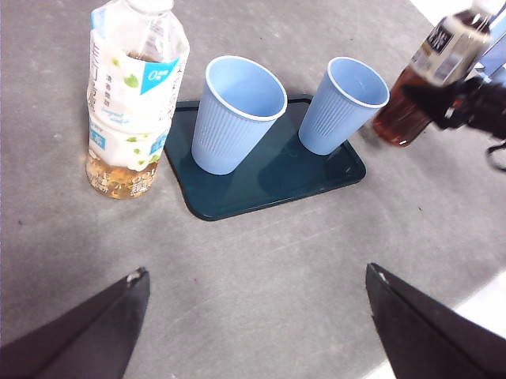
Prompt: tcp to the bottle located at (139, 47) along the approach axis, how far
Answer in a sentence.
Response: The remaining forward travel before the fingers are even with the bottle located at (139, 47) is 15 cm.

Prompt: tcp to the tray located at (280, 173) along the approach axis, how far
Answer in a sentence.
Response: The remaining forward travel before the fingers are even with the tray located at (280, 173) is 32 cm.

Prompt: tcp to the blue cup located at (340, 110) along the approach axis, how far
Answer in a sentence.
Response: The remaining forward travel before the fingers are even with the blue cup located at (340, 110) is 32 cm.

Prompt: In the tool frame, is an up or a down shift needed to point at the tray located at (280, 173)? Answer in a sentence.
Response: For pointing at the tray located at (280, 173), the required vertical shift in the gripper's own frame is down.

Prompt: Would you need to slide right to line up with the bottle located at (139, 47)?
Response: No.

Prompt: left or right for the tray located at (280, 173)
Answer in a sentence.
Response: Measured against the claw, the tray located at (280, 173) lies right.

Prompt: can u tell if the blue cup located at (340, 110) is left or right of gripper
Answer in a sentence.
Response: Relative to the gripper, the blue cup located at (340, 110) is on the right.

